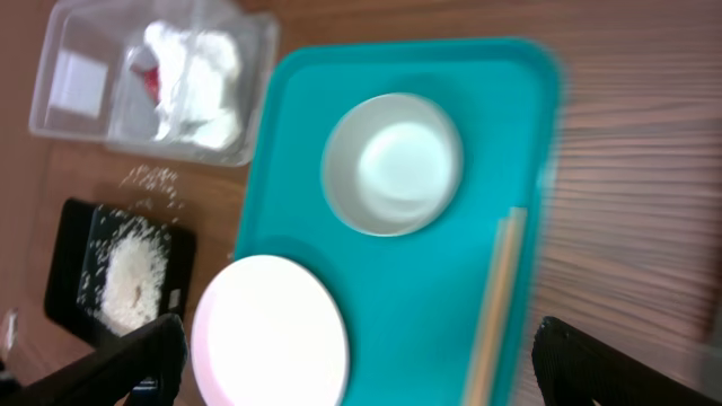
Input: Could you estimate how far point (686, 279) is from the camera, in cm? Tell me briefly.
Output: Relative to the camera, point (686, 279) sits at a depth of 24.7 cm.
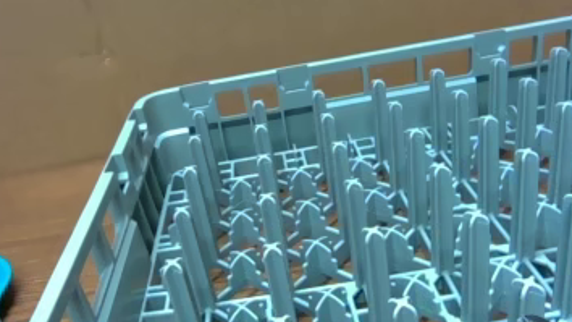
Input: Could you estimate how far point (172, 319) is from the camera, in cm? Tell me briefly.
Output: Relative to the camera, point (172, 319) sits at a depth of 34.4 cm.
